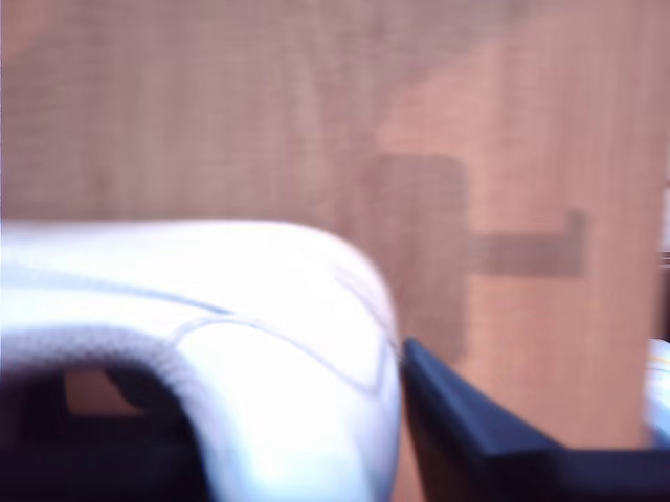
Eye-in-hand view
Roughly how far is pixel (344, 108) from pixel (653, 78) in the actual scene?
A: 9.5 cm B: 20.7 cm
A
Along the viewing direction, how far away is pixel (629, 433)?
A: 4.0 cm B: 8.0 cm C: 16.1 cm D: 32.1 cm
C
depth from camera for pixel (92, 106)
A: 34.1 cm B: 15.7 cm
B
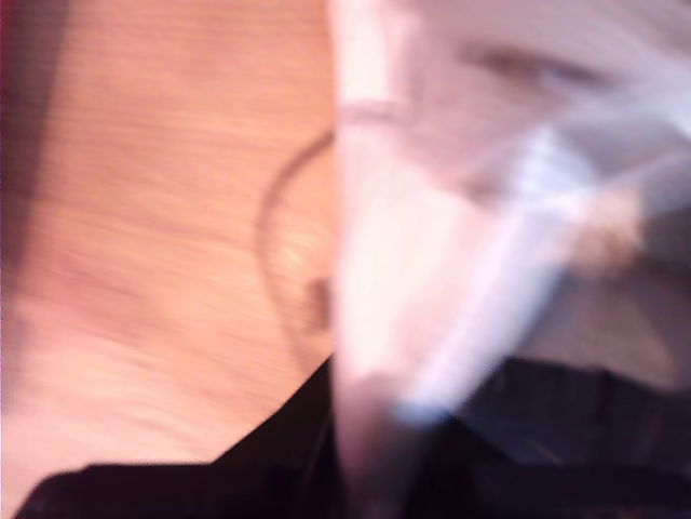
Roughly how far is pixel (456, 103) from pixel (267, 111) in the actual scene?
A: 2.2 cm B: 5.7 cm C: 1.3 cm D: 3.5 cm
B
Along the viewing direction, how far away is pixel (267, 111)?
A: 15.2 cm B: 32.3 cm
A
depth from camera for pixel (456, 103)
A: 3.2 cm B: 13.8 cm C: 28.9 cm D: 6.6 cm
B
